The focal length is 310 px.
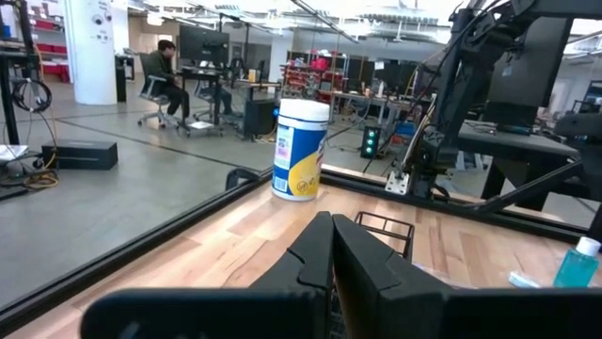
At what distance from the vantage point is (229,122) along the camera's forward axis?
4711 millimetres

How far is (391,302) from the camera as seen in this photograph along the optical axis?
2.14 inches

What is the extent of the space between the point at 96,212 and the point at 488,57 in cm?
251.4

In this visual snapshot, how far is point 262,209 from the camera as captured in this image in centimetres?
58.4

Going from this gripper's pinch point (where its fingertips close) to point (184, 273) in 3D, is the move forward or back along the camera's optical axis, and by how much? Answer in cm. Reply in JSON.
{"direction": "forward", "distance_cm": 28.7}

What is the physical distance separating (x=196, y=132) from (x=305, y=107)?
4.191 metres

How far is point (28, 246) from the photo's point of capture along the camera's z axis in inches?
69.89

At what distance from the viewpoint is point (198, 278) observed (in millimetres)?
391

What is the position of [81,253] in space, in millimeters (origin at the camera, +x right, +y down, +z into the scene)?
(-1290, 471, 1749)

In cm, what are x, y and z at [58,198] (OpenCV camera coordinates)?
(-191.1, 20.0, 235.2)

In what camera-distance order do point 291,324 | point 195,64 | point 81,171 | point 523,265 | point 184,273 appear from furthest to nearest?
point 195,64 > point 81,171 > point 523,265 > point 184,273 > point 291,324

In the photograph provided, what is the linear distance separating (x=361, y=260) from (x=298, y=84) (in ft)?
16.603

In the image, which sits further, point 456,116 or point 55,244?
point 55,244

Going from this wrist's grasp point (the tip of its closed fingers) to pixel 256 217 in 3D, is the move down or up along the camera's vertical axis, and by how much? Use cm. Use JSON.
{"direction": "down", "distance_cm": 6.3}

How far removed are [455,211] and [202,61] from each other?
4285 mm

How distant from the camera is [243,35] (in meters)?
5.183

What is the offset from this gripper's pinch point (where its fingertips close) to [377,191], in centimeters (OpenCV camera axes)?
(16.7, 2.7, 61.9)

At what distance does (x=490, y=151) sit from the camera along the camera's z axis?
3.733ft

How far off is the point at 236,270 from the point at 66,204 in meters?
2.514

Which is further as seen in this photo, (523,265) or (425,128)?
(425,128)

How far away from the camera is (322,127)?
633 mm

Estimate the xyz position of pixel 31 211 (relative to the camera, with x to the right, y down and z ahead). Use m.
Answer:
(-1.935, 0.276, 2.143)

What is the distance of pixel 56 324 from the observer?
1.017 ft

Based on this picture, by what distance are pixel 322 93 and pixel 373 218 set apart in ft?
14.584

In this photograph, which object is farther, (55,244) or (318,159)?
(55,244)

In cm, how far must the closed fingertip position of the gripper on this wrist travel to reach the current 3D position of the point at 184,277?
34.3

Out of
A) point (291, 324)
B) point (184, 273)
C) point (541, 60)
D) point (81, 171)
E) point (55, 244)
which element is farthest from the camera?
point (81, 171)
